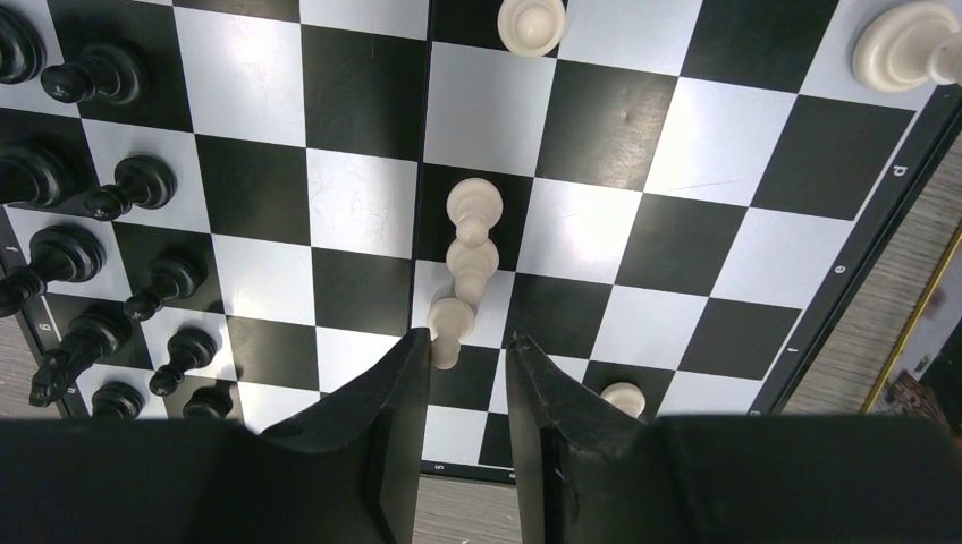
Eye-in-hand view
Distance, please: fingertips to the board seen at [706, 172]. 3.3 inches
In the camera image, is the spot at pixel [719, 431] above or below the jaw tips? below
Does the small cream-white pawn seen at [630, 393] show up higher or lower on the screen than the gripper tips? lower
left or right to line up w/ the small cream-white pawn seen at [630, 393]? right
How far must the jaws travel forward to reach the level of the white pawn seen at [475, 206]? 0.8 inches
